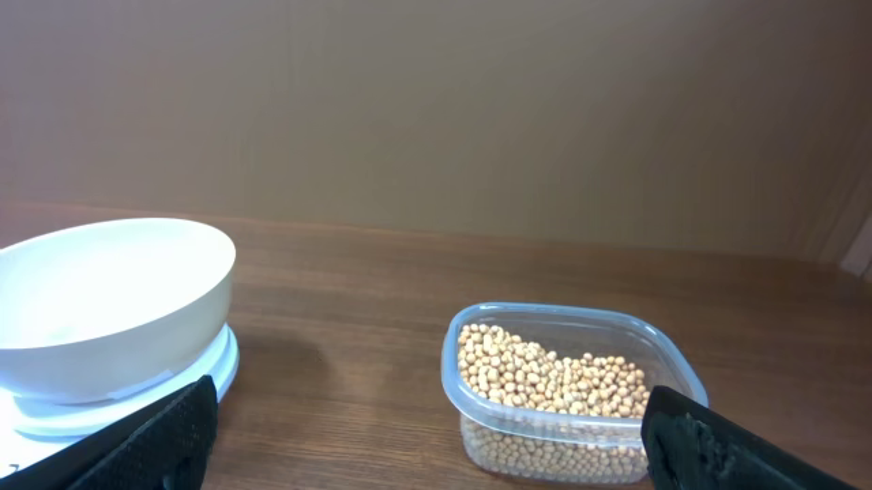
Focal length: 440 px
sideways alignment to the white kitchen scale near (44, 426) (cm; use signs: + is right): -23.1
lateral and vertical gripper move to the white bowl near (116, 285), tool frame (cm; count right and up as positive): -26.2, -11.0
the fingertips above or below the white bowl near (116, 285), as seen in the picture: below
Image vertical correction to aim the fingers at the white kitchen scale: down
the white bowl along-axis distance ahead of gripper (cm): 24.2
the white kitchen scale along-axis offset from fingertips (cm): 11.8
